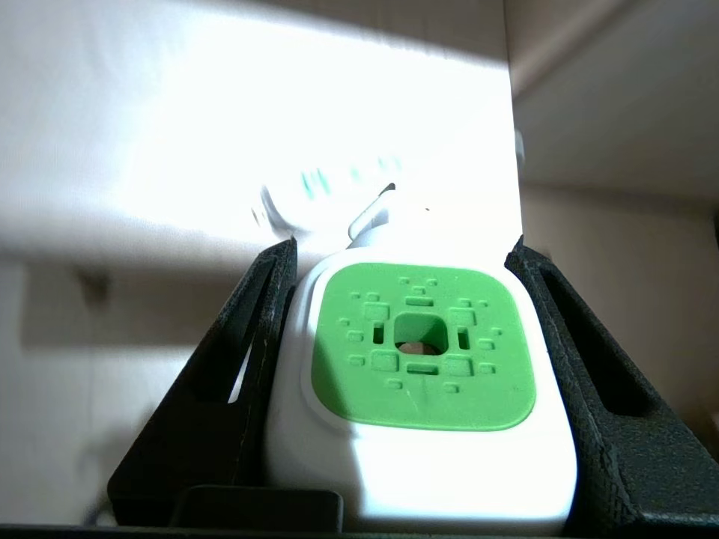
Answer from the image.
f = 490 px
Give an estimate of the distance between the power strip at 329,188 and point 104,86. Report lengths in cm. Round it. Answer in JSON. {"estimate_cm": 19}
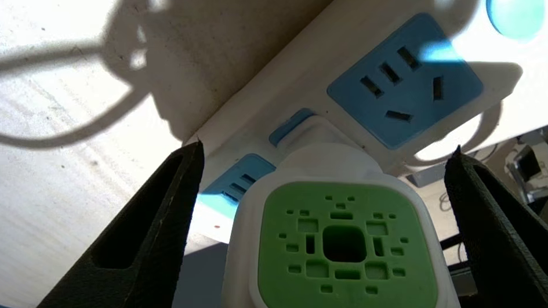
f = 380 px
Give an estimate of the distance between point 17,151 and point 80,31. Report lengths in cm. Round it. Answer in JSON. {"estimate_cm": 8}
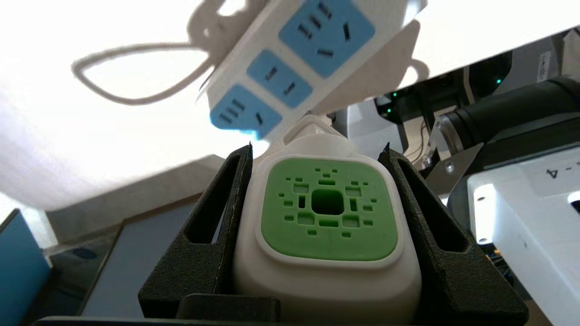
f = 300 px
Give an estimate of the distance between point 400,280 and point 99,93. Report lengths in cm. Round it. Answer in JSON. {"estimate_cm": 22}
